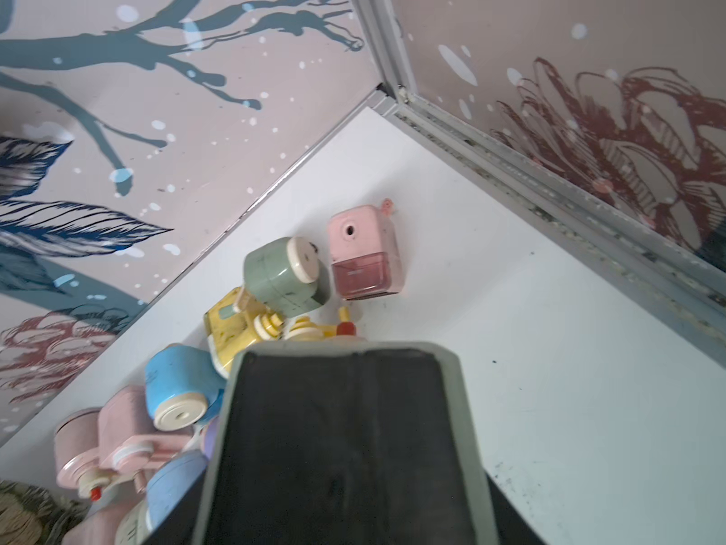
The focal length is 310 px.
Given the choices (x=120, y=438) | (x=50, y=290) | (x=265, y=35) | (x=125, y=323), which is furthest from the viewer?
(x=125, y=323)

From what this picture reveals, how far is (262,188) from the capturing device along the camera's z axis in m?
0.538

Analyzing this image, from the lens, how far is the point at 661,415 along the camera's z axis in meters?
0.217

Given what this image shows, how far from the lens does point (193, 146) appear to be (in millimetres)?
449

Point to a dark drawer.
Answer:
[345,448]

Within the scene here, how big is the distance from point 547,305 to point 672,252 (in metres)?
0.128

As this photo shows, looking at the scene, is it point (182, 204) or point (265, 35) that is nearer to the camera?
point (265, 35)

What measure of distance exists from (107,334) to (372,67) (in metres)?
0.664

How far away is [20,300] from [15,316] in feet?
0.112

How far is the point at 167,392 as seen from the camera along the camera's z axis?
0.293 meters

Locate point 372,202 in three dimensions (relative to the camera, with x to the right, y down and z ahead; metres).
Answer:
(0.011, -0.084, 0.394)

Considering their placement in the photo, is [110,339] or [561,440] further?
[110,339]

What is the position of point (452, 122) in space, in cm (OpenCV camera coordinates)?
(12.8, -20.3, 45.0)

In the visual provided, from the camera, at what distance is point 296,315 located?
360 millimetres

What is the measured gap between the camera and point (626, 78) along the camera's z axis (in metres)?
0.229

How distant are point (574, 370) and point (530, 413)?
4.5cm

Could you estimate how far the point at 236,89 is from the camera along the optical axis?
43.3 cm

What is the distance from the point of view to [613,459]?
8.51 inches
